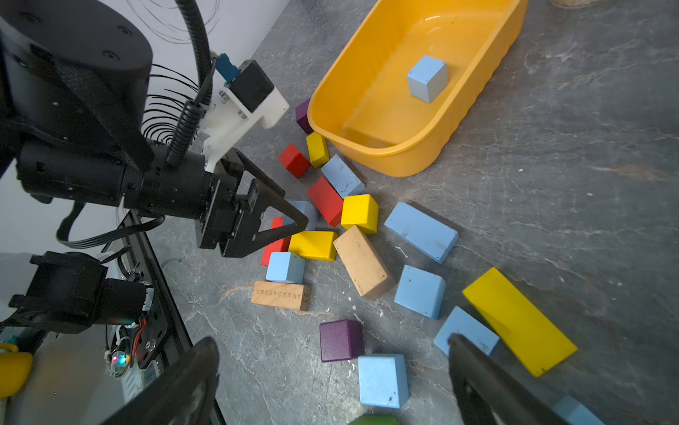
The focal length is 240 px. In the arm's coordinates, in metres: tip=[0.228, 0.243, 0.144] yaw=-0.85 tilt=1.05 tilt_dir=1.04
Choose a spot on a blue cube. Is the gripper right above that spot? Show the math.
Blue cube: at (382, 380)
Spot straight below the gripper: (409, 349)
Error right in the picture ≈ -0.015 m
Error up in the picture ≈ -0.019 m
Picture right, in the arm's axes = (cos(yaw), sin(yaw)) = (cos(-0.85), sin(-0.85)) = (0.660, -0.751)
Picture up, in the arm's axes = (-sin(yaw), cos(yaw)) = (0.751, 0.660)
Move = error right * picture right + error up * picture up = -0.015 * (0.660, -0.751) + (-0.019) * (0.751, 0.660) = (-0.024, -0.001) m
Target = tip + move = (0.228, 0.243) + (-0.024, -0.001) = (0.204, 0.242) m
Length of the move = sqrt((-0.024)^2 + (-0.001)^2) = 0.024 m
Lined up (within 0.02 m)? 0.024 >= 0.02, so no
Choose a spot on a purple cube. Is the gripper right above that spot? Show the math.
Purple cube: at (340, 340)
Spot straight below the gripper: (409, 349)
Error right in the picture ≈ -0.049 m
Error up in the picture ≈ 0.006 m
Picture right, in the arm's axes = (cos(yaw), sin(yaw)) = (cos(-0.85), sin(-0.85)) = (0.660, -0.751)
Picture up, in the arm's axes = (-sin(yaw), cos(yaw)) = (0.751, 0.660)
Move = error right * picture right + error up * picture up = -0.049 * (0.660, -0.751) + 0.006 * (0.751, 0.660) = (-0.028, 0.041) m
Target = tip + move = (0.228, 0.243) + (-0.028, 0.041) = (0.200, 0.284) m
Length of the move = sqrt((-0.028)^2 + 0.041^2) = 0.050 m
Lined up (within 0.02 m)? 0.050 >= 0.02, so no
